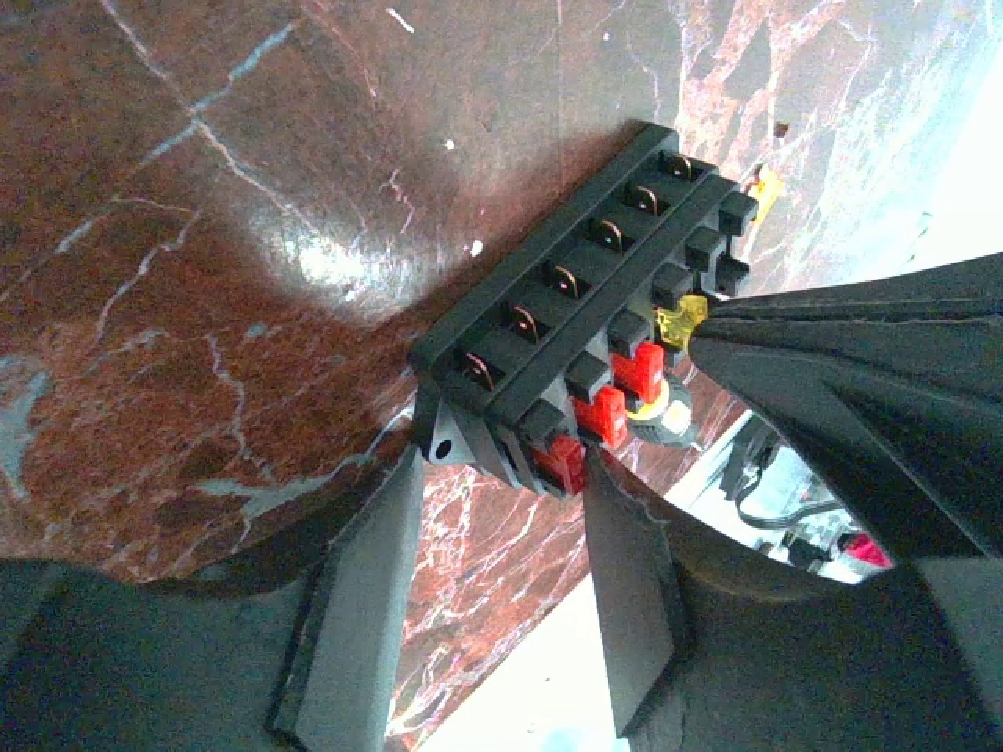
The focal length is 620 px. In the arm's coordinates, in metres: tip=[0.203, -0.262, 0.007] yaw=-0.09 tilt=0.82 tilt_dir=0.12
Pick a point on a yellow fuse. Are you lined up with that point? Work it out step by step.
Yellow fuse: at (677, 325)
Where the gripper would land, going straight down: (477, 451)
Offset right in the image ≈ 0.048 m
Offset up in the image ≈ 0.022 m
Image right, in the arm's axes = (cos(yaw), sin(yaw)) = (cos(-0.09), sin(-0.09)) = (0.996, -0.090)
Image up, in the arm's axes = (-sin(yaw), cos(yaw)) = (0.090, 0.996)
Move = offset right · image right + offset up · image up = 0.048 · (0.996, -0.090) + 0.022 · (0.090, 0.996) = (0.050, 0.018) m
Goal = tip + move = (0.203, -0.262) + (0.050, 0.018) = (0.253, -0.244) m
Distance to move = √(0.050² + 0.018²) = 0.053 m
Lined up (within 0.02 m)? 0.053 ≥ 0.02, so no
